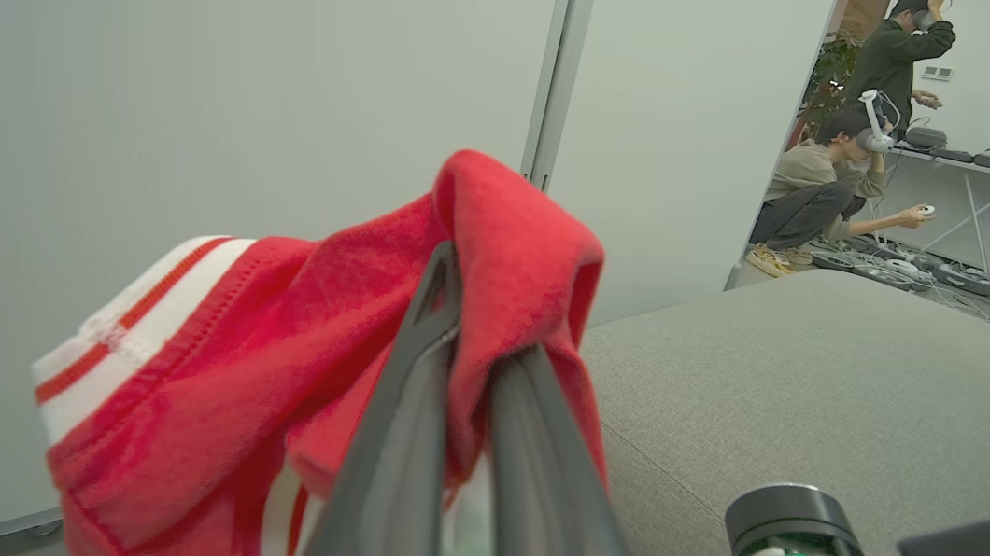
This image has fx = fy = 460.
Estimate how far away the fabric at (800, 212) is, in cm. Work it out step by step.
True span ~ 23.7 cm
Edge pixels: (797, 190), (805, 240)
Span in the image = sqrt((805 - 797)**2 + (240 - 190)**2) = 51 px
Distance from the camera = focal length * true span / span in the image = 460 * 23.7 / 51 = 213.8 cm
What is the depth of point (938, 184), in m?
2.734
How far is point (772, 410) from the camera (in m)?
0.464
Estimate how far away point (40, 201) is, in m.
0.415
